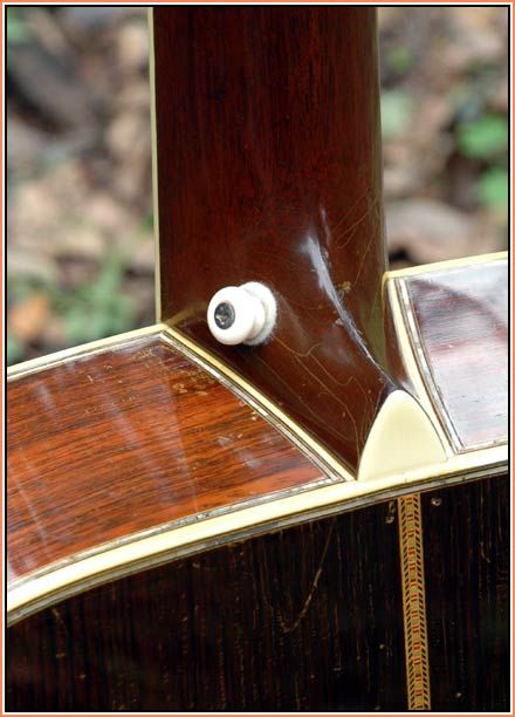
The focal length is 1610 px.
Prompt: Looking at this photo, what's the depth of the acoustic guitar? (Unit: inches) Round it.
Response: 16 inches.

